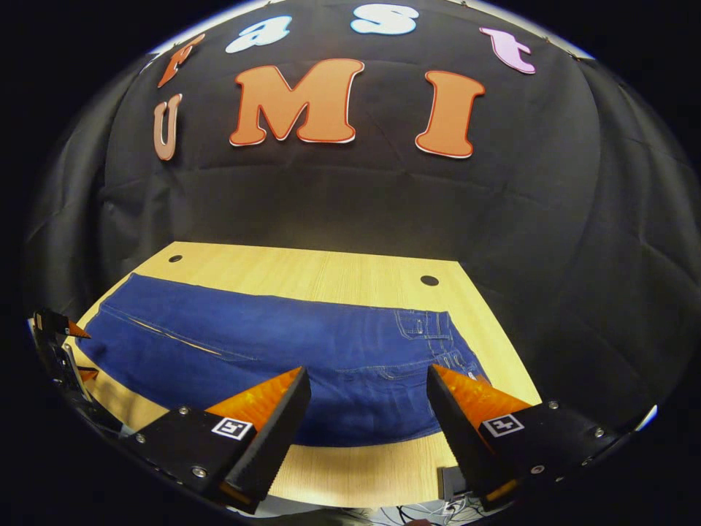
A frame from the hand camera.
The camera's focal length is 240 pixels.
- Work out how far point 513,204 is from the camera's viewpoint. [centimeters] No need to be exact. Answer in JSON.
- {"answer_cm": 51}
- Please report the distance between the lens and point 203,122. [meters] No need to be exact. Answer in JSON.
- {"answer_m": 0.51}
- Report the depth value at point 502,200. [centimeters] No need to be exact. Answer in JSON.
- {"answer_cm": 53}
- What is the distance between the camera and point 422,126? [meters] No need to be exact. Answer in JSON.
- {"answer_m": 0.47}
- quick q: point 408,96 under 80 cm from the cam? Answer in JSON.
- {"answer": true}
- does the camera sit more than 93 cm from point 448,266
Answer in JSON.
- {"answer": false}
